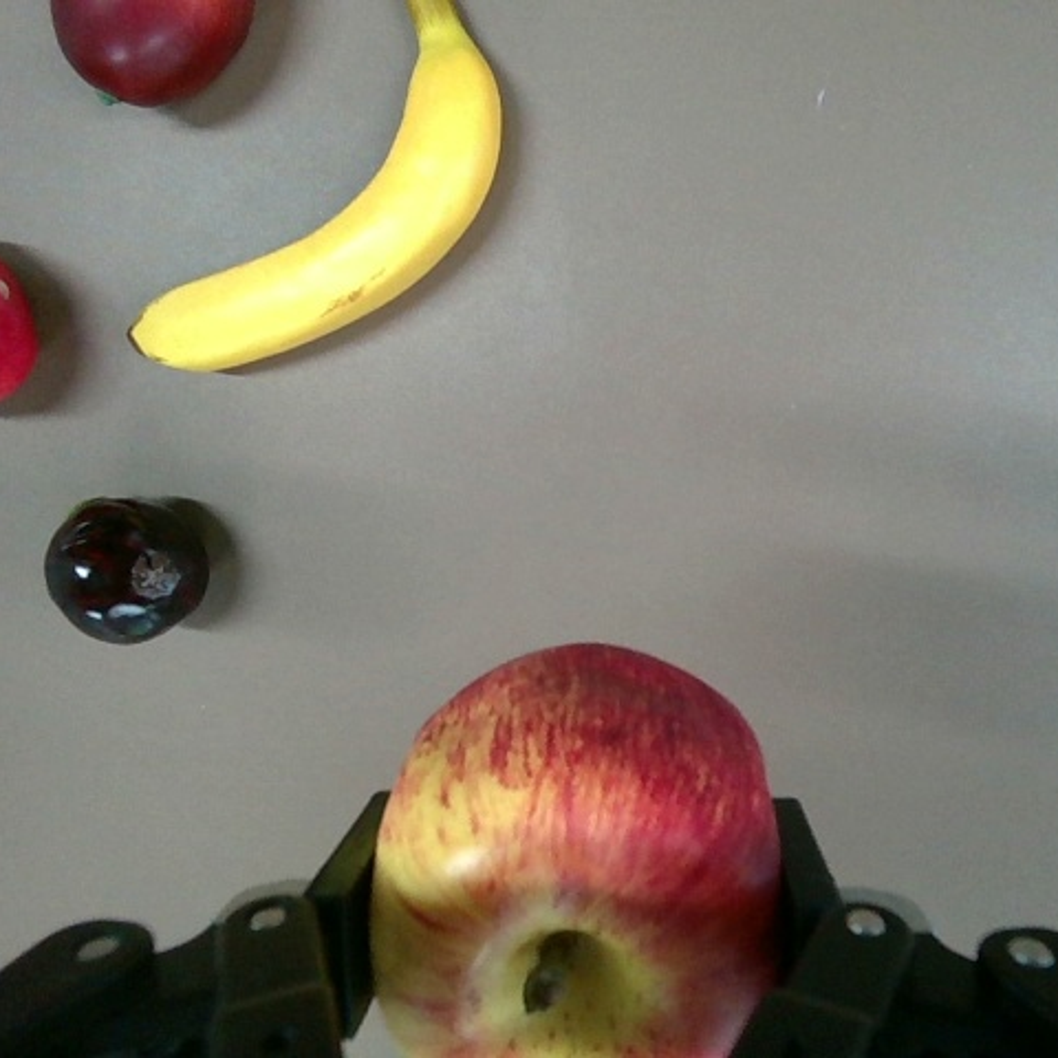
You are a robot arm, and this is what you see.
Of the red-and-yellow apple and the banana, which has the smaller depth? Reply in plain English. -> Measured from the camera, the closer of the red-and-yellow apple and the banana is the red-and-yellow apple.
Find the distance between the small dark plum and the camera. Reply in plain English. -> From the viewpoint of this photo, the small dark plum is 0.345 m away.
Any idea how wide the small dark plum is? Reply in plain English. -> To grasp the small dark plum, the gripper must open about 0.060 m.
